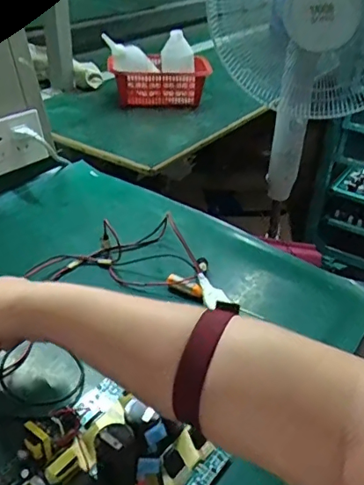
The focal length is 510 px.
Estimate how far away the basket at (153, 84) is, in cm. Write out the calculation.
Edge pixels: (109, 71), (212, 70)
Physical size ≈ 22.8 cm
Apparent size = √((212 - 109)² + (71 - 70)²) = 103 px
Distance = focal length · physical size / apparent size = 510 · 22.8 / 103 = 112.9 cm
